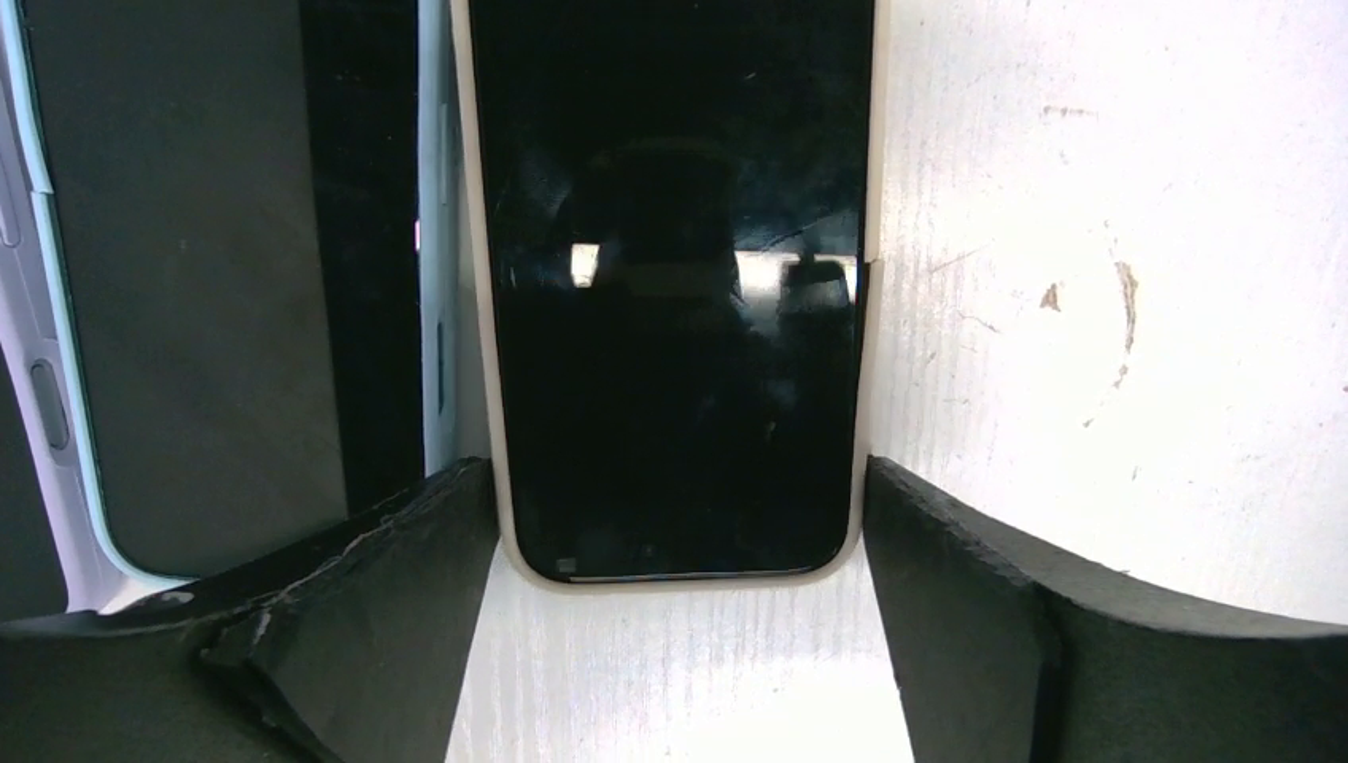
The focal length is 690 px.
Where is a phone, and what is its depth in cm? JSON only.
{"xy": [666, 115], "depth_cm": 11.6}
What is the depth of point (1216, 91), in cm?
12.4
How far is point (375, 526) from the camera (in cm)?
10.0
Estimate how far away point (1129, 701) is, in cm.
6.1
